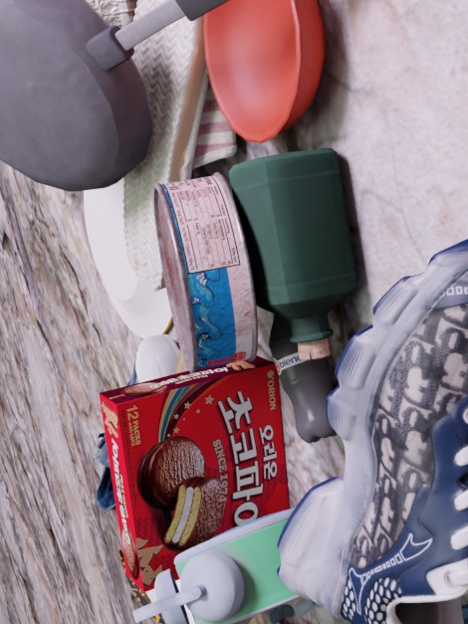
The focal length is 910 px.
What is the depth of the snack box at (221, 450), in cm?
71.7
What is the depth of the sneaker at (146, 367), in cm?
91.4
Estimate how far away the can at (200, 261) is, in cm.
62.0
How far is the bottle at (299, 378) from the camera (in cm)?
64.3
